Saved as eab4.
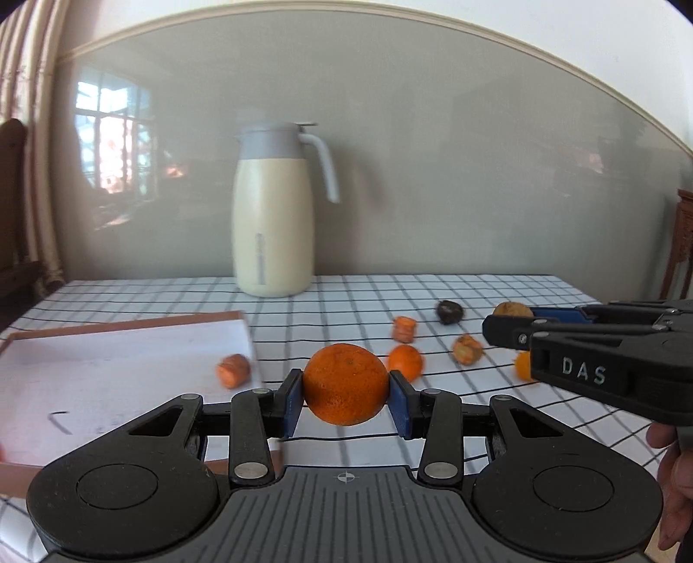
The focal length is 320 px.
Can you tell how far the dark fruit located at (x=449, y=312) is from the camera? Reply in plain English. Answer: Close to 43.2 centimetres.
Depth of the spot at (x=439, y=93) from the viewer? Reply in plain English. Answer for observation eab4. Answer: It's 54.3 centimetres away.
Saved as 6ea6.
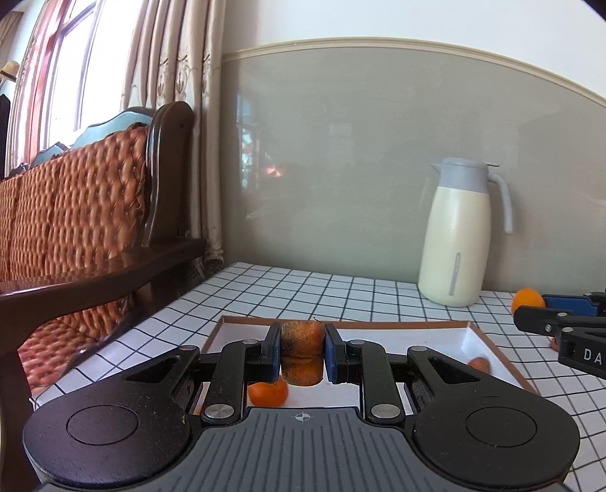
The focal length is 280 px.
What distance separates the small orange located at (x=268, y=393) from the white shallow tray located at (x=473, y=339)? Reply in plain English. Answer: That's roughly 26.7 centimetres.
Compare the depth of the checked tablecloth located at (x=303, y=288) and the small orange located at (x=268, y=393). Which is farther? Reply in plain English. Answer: My answer is the checked tablecloth.
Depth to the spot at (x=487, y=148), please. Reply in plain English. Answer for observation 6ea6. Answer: Looks like 50.6 centimetres.
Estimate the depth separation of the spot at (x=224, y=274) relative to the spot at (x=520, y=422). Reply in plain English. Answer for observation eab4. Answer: Roughly 54.6 centimetres.
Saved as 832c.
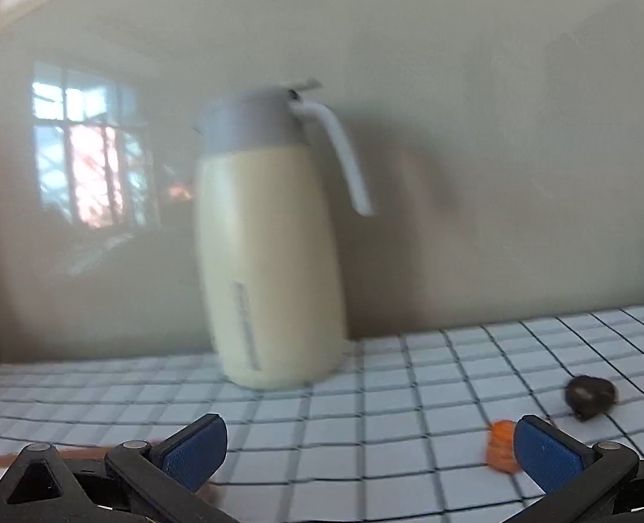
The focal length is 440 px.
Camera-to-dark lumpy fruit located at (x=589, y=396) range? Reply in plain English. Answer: Looks like 25.8 centimetres.
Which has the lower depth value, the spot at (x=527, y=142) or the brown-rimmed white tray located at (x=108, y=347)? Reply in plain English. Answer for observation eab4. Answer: The brown-rimmed white tray located at (x=108, y=347).
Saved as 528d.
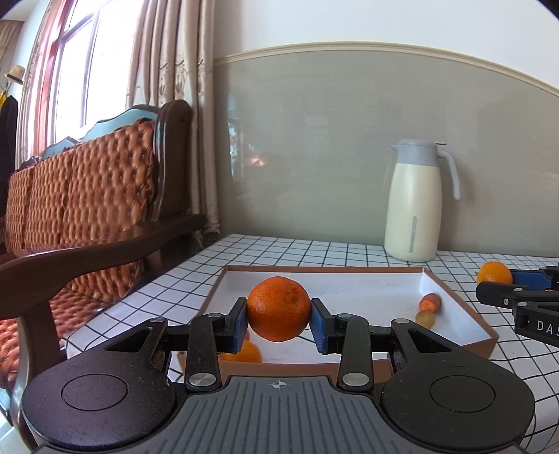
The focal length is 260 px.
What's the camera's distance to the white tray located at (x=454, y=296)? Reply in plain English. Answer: About 30.1 centimetres.
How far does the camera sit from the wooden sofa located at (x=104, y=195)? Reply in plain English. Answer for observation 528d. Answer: 64.7 centimetres from the camera.
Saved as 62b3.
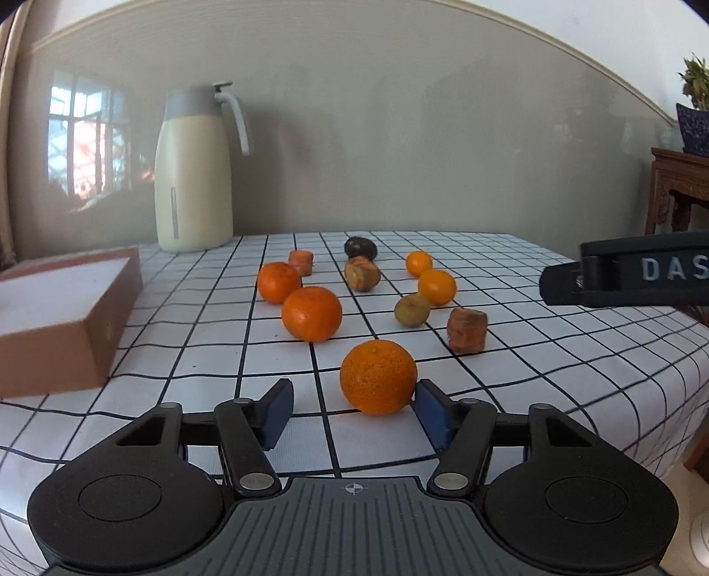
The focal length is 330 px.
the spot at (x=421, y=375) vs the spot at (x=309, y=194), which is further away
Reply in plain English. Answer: The farther one is the spot at (x=309, y=194).
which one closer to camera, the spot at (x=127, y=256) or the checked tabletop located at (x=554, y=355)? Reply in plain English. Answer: Pretty sure it's the checked tabletop located at (x=554, y=355).
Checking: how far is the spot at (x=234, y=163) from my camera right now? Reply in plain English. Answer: I'd say 56.2 centimetres.
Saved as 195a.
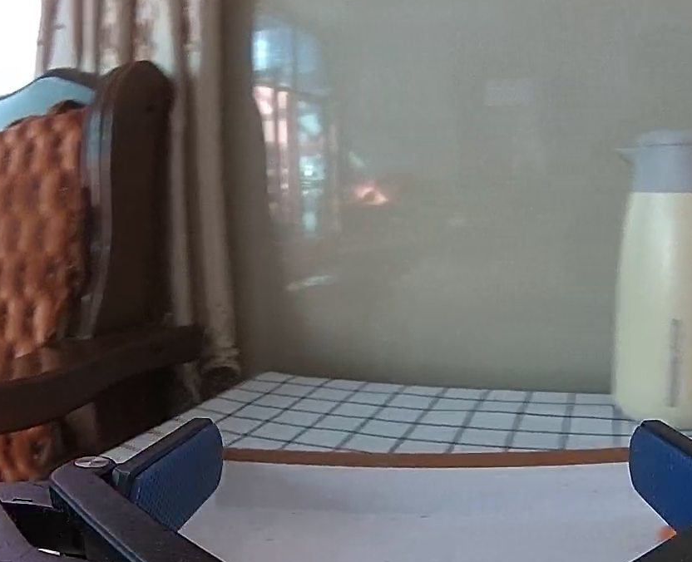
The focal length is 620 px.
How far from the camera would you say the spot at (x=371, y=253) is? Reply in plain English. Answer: 76.4 centimetres, roughly.
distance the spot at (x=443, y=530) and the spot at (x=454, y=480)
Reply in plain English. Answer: Straight line: 3.6 centimetres.
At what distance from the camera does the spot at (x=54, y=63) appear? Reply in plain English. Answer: I'd estimate 84.4 centimetres.
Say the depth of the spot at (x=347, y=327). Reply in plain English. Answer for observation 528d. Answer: About 9.4 centimetres.
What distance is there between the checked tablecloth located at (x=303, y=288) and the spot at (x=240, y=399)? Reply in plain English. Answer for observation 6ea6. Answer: Just about 49.2 centimetres.
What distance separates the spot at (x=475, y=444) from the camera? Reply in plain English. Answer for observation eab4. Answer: Somewhere near 23.7 centimetres.
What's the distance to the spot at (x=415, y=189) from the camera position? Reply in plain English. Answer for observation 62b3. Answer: 65.3 centimetres or so.
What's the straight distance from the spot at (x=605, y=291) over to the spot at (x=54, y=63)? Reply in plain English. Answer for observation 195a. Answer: Roughly 84.0 centimetres.
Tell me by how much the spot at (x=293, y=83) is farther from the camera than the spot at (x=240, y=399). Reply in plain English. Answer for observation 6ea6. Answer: 51.8 centimetres farther.
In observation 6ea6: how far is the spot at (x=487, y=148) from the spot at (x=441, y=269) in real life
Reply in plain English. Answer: About 31.7 centimetres apart.
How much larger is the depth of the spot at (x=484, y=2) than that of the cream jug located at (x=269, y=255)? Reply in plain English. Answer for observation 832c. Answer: by 6.8 centimetres
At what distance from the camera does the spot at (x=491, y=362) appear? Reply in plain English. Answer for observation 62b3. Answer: About 21.3 centimetres.
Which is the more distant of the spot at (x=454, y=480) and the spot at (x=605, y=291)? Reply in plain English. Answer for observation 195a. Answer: Farther: the spot at (x=605, y=291)
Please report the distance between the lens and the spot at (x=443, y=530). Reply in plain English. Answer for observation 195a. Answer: Roughly 37.6 centimetres.
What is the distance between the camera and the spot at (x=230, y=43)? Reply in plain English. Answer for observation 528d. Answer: Depth: 66.6 centimetres.
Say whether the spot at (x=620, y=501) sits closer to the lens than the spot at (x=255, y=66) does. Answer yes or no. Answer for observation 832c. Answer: Yes
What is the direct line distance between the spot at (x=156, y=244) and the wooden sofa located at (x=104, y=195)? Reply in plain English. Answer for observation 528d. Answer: I'd say 31.4 centimetres.
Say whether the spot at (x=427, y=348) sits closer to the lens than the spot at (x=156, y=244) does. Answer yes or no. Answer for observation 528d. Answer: Yes
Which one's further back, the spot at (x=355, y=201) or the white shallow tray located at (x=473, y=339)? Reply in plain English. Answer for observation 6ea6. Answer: The spot at (x=355, y=201), it's more distant.
